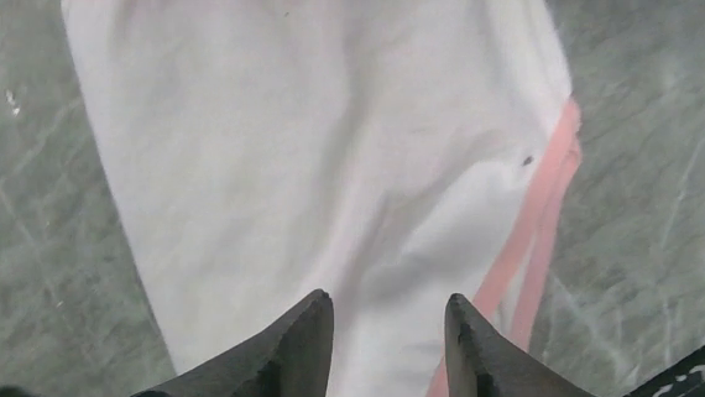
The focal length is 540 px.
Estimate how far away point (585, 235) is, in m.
0.21
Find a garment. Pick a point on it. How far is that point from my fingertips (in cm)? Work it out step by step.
Where the fingertips would meet: pixel (387, 301), depth ≈ 14.9 cm
Garment: pixel (324, 83), depth ≈ 17.8 cm
Forward = object depth - fingertip depth = 17.8 - 14.9 = 2.9 cm
Right of the fingertips ≈ -2.2 cm
Down from the fingertips ≈ -6.9 cm
Total distance = √(forward² + right² + down²) = √(2.9² + (-2.2)² + (-6.9)²) = 7.8 cm
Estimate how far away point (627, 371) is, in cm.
23.3
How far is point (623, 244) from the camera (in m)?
0.22
